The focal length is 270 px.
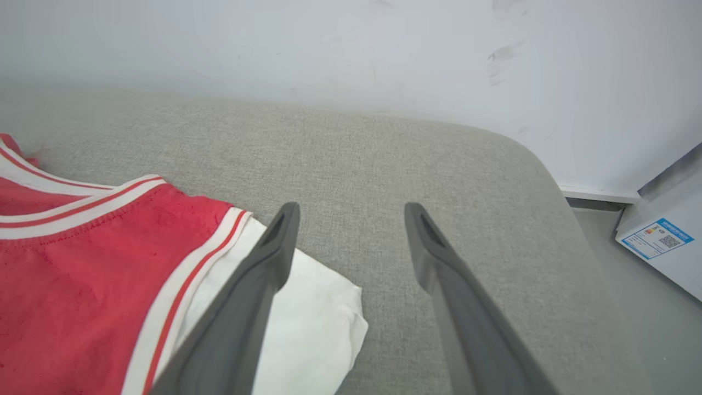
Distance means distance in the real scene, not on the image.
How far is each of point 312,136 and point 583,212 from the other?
80.1cm

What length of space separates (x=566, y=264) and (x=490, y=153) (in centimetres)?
13.7

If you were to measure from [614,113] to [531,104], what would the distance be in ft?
0.564

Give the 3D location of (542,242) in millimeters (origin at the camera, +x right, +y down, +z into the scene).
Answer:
(169, 43, 231)

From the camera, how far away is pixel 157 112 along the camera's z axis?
0.291 metres

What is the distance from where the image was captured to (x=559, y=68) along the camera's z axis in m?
0.433

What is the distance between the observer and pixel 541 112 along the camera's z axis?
0.498m

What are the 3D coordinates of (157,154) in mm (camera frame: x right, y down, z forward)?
(-179, -36, 242)

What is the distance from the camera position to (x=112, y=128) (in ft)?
0.867

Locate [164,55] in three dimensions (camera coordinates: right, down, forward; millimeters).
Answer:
(-326, -243, 452)

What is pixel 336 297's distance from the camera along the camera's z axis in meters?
0.176

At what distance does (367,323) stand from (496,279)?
0.106m

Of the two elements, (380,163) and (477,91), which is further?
(477,91)

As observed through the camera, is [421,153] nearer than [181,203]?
No

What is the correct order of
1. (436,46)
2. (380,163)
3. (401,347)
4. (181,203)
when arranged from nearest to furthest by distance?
(401,347), (181,203), (380,163), (436,46)

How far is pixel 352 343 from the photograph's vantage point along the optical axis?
161mm

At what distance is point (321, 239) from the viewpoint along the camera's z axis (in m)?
0.204

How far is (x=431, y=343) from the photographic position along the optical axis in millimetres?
169

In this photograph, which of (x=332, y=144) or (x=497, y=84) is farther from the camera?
(x=497, y=84)

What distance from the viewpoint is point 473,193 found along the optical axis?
0.837ft

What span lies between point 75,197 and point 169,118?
0.125 metres

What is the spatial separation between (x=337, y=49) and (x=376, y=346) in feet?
1.404

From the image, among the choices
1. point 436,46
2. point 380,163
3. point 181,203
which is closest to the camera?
point 181,203
